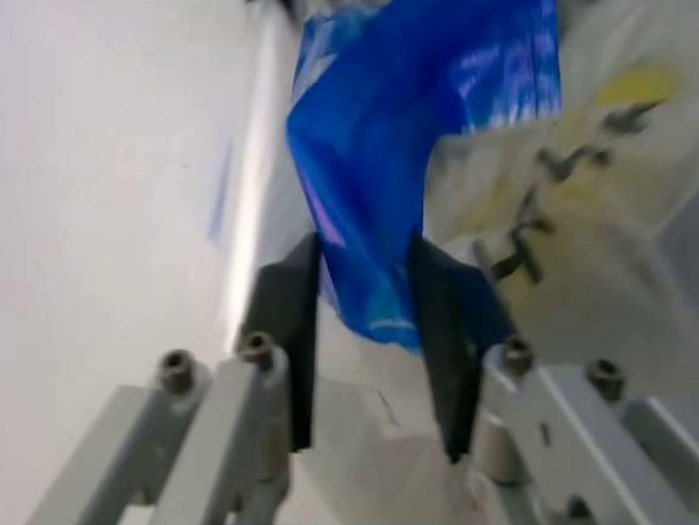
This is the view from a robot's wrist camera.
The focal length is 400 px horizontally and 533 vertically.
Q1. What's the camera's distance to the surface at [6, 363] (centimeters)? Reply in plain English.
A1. The surface at [6, 363] sits 27.3 cm from the camera.

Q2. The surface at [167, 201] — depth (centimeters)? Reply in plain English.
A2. Relative to the camera, the surface at [167, 201] sits at a depth of 27.9 cm.

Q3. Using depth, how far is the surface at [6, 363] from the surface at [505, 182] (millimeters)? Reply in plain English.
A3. Between the surface at [6, 363] and the surface at [505, 182], the distance is 355 mm.

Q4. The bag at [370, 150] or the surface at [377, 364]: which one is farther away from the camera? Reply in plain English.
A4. Of the pair the bag at [370, 150] and the surface at [377, 364], the one farther out is the surface at [377, 364].

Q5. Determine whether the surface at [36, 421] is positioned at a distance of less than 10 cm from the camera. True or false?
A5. false

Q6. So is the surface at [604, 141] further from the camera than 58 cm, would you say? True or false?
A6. false

